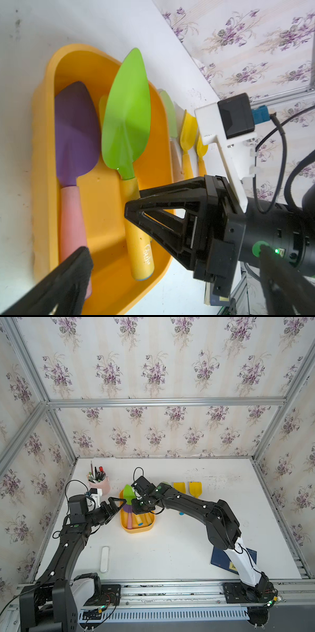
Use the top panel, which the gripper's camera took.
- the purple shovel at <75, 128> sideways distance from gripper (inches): 4.7 left
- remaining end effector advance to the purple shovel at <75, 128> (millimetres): 133
